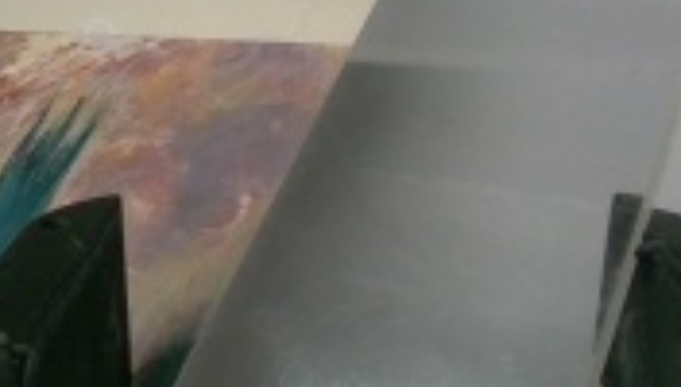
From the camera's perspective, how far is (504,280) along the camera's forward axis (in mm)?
99

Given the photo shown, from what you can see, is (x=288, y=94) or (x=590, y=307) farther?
(x=288, y=94)

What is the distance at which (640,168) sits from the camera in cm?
10.1

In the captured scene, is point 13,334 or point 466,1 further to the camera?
point 466,1

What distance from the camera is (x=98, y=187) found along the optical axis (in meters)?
0.13

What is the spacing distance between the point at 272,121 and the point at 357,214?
0.02m

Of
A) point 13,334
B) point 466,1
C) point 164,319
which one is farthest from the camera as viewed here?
point 466,1

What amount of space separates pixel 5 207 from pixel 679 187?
0.10 m

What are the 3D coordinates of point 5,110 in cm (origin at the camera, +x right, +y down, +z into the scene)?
(-6.2, -1.5, 15.3)

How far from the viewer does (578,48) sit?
4.90 inches

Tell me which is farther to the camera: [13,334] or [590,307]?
[590,307]

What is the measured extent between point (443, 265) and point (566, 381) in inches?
0.85

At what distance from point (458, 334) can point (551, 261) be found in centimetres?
1.4

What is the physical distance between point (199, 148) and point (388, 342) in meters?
0.04

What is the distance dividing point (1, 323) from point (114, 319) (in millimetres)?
17

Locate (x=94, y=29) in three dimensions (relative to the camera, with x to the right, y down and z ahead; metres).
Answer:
(-0.047, -0.031, 0.157)

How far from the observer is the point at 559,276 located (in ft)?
0.32

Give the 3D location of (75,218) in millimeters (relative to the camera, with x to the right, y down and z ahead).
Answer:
(-29, 3, 90)

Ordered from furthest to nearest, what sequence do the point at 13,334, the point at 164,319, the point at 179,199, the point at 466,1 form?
1. the point at 466,1
2. the point at 179,199
3. the point at 164,319
4. the point at 13,334

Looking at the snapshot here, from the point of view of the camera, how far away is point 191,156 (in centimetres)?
12.5

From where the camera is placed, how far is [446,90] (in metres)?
0.13

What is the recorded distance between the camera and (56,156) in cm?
13.8

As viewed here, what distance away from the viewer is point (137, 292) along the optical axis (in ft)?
0.31
